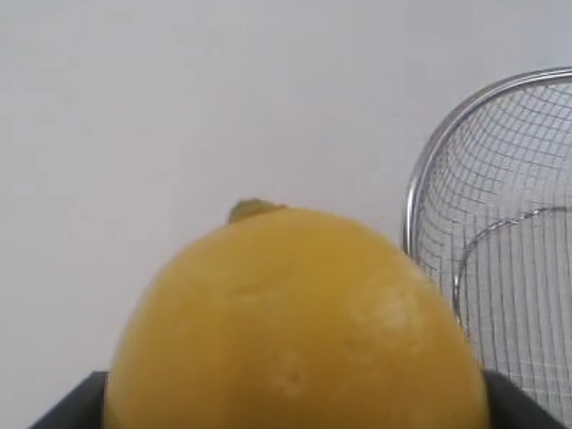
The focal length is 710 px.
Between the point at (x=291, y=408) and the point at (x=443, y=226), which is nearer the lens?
the point at (x=291, y=408)
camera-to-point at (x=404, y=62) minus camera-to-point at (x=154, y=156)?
7.2 cm
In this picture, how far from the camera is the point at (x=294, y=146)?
36.2 cm
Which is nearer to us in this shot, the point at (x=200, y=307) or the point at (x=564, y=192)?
the point at (x=200, y=307)
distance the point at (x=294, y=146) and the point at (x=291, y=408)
27.9 cm
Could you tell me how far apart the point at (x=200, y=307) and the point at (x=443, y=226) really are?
26.9 cm
